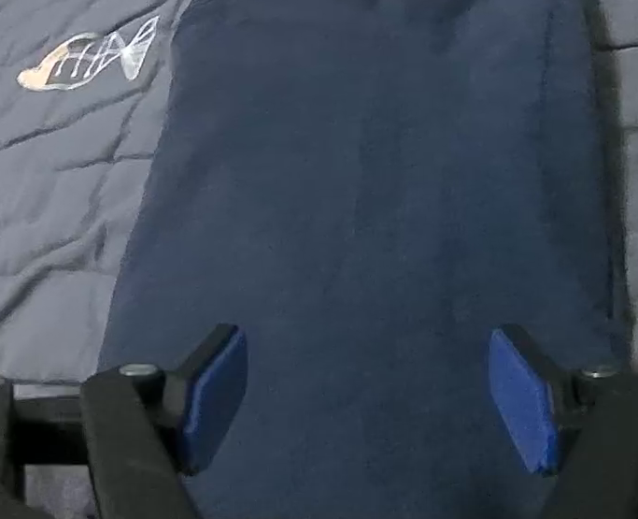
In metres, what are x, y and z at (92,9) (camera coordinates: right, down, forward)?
(-0.190, -0.201, 0.528)

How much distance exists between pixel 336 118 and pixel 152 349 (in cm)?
14.1

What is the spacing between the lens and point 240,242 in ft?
1.056

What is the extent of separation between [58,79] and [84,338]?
9.12 inches

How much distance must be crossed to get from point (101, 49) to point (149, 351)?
0.277m

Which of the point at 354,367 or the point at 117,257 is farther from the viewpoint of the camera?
the point at 117,257

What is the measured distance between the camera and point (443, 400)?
0.830 ft

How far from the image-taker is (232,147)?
34.7 cm

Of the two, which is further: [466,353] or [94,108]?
[94,108]

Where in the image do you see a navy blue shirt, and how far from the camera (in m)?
(378, 164), 0.305 m

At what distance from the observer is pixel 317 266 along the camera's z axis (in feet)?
0.979

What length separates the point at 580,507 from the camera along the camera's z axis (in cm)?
6.4

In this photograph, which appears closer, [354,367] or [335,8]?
[354,367]

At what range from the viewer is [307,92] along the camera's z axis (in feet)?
1.124

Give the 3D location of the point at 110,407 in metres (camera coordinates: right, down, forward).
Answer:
(-0.028, 0.020, 0.090)

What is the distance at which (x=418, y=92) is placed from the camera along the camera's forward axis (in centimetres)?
31.4

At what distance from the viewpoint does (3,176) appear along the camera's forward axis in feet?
1.560

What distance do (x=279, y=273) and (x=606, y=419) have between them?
0.232 m
